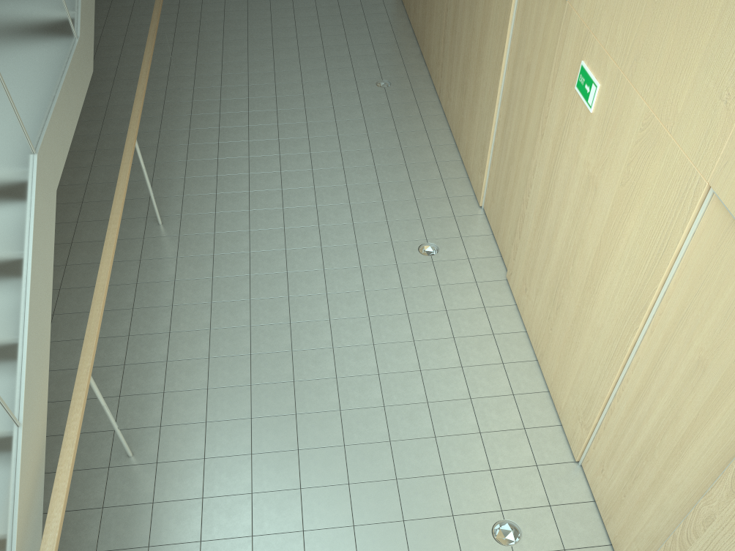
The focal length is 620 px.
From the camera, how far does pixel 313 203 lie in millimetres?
6512

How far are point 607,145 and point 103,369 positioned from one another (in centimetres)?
375

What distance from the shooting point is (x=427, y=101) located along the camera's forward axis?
8.12m

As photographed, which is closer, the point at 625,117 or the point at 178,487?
the point at 625,117

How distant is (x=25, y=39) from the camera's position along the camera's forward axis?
4049mm

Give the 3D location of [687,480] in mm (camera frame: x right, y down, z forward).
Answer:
(1545, 956, 2849)

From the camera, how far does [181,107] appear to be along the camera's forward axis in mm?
8011

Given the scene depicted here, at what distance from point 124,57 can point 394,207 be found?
4675 mm

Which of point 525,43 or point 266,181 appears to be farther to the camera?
point 266,181

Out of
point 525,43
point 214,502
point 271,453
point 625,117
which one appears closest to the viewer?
point 625,117

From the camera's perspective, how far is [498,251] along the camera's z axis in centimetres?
591

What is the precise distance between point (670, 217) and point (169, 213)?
4.67 m

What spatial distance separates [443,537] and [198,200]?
428cm

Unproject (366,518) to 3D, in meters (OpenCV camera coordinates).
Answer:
(-0.01, 1.51, 3.74)

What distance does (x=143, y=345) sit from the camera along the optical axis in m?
4.98

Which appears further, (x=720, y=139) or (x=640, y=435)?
(x=640, y=435)

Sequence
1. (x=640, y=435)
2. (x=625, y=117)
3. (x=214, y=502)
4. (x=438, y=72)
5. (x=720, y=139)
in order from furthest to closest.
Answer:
(x=438, y=72), (x=214, y=502), (x=625, y=117), (x=640, y=435), (x=720, y=139)

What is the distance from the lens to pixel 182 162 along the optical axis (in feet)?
23.2

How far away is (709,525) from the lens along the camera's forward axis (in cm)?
260

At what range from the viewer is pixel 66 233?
614cm

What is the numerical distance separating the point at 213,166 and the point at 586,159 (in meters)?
4.18

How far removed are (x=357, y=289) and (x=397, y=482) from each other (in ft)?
6.53

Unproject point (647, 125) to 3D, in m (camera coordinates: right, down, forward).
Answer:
(1.35, -0.69, 3.34)
